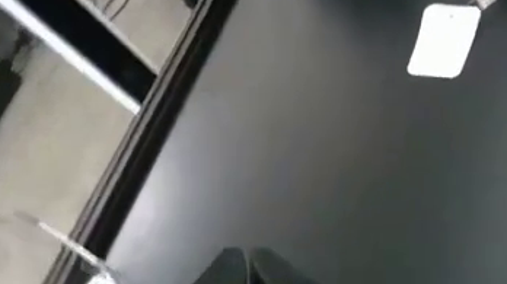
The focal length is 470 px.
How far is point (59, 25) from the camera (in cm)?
129.4
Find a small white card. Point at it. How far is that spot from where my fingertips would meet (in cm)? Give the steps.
Where the fingertips would meet: pixel (247, 266), depth ~ 11.0 cm
Small white card: pixel (450, 21), depth ~ 33.1 cm
Ahead = object depth - fingertip depth = 33.1 - 11.0 = 22.1 cm
Right of the fingertips ~ 16.5 cm
Down from the fingertips ~ -13.4 cm
Distance = sqrt(ahead**2 + right**2 + down**2) = sqrt(22.1**2 + 16.5**2 + (-13.4)**2) = 30.7 cm
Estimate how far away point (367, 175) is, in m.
0.320
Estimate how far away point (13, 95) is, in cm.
258.3
